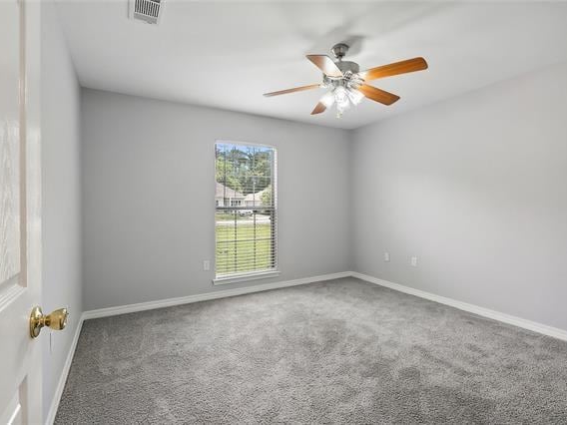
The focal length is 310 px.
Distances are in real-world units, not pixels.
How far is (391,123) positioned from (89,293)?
14.3 feet

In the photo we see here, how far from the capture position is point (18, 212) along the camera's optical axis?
0.65m

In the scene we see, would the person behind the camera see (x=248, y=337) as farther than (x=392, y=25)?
Yes

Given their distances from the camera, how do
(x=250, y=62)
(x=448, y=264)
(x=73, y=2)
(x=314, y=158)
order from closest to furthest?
(x=73, y=2), (x=250, y=62), (x=448, y=264), (x=314, y=158)

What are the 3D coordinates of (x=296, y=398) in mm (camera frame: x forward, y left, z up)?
(1932, -83, -1156)

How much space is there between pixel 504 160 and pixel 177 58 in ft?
10.9

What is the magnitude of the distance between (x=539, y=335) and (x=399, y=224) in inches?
75.3

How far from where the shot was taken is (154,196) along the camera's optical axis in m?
3.61

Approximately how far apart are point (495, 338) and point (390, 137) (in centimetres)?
281

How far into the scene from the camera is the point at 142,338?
2772mm

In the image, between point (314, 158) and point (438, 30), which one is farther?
point (314, 158)

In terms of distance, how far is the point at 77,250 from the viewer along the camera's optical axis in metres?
2.89

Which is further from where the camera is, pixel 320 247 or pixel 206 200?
pixel 320 247

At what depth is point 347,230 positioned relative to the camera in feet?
17.0

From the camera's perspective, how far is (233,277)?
13.5ft

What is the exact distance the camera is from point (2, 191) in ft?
1.82

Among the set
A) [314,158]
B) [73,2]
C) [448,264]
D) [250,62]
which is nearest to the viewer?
[73,2]

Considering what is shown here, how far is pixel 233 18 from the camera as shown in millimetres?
2122

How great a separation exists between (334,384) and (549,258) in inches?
93.8

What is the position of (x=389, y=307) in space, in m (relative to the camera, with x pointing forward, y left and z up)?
(3.60, -1.22, -1.10)

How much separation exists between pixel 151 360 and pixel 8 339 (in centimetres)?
209

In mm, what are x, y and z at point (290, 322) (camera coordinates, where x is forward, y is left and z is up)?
(3166, -75, -1122)

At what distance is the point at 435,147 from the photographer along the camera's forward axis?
3899mm
